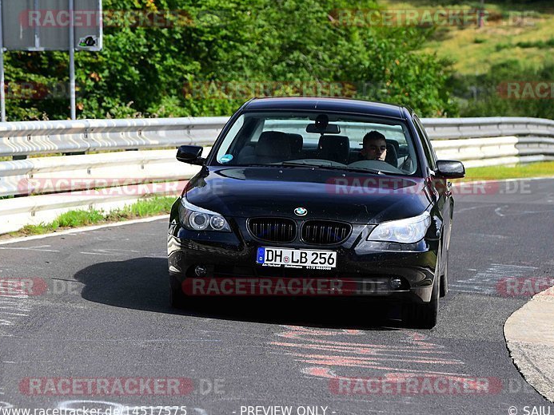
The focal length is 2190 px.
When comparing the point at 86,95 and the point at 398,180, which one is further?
the point at 86,95

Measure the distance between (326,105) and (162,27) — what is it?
33453 mm

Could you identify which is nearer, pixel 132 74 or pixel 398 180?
pixel 398 180

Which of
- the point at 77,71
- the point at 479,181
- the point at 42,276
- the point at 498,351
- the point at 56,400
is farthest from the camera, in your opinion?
the point at 77,71

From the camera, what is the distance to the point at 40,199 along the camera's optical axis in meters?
21.9

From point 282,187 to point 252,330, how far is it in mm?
1411

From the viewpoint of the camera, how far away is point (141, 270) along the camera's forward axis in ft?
58.2

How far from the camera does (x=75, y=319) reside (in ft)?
44.7

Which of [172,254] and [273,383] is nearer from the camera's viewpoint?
[273,383]

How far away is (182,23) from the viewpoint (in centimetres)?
5044

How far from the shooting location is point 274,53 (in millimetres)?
60592

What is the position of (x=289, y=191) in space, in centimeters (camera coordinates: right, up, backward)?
(8, 10, -1439)

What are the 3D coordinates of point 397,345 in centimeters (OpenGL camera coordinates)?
(73, -83, -1326)

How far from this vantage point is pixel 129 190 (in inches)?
1005

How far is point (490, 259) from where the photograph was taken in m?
21.1

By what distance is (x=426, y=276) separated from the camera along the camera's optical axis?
14.0m

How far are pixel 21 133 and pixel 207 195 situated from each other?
7.32 m

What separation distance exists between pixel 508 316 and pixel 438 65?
177ft

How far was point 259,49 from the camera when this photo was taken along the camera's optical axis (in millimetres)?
58937

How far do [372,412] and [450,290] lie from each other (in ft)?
24.4

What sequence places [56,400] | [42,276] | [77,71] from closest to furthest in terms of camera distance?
[56,400] → [42,276] → [77,71]

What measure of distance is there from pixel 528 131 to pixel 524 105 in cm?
2209

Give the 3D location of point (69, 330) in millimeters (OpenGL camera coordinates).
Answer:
(-1232, -727, -12989)
